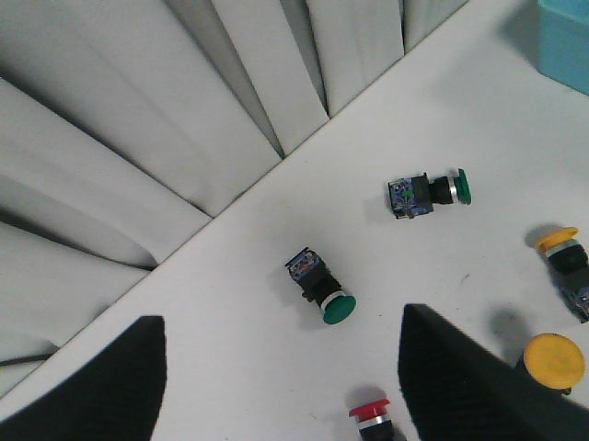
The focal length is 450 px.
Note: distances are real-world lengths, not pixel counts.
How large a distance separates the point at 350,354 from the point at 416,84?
0.324m

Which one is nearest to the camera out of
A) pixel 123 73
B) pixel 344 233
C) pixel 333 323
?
pixel 123 73

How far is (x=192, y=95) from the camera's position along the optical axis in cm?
38.9

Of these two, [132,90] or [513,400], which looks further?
[132,90]

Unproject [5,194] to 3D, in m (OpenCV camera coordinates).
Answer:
(-0.229, -0.005, 0.359)

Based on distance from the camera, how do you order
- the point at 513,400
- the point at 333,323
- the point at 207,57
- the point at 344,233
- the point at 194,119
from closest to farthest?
the point at 513,400
the point at 207,57
the point at 194,119
the point at 333,323
the point at 344,233

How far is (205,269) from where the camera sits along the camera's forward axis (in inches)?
21.44

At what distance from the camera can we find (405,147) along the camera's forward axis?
52.1 cm

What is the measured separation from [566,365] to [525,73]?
12.81 inches

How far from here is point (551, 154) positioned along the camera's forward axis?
0.463 meters

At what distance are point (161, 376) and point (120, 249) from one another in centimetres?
42.5

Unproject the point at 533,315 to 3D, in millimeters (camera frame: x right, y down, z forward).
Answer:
(214, 104, 409)

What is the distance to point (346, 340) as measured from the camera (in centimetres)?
45.8

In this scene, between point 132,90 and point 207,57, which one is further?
point 207,57

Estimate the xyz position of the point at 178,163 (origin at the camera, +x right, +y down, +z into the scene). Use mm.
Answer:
(-118, -37, 457)

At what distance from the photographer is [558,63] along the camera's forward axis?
18.50 inches

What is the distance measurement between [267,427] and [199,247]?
219mm

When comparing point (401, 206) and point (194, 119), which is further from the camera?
point (401, 206)

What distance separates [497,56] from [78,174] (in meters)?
0.464

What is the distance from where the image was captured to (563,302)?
0.404 metres

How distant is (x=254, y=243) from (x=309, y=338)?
0.428ft

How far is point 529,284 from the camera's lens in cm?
42.1

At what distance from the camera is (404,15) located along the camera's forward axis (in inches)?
20.98
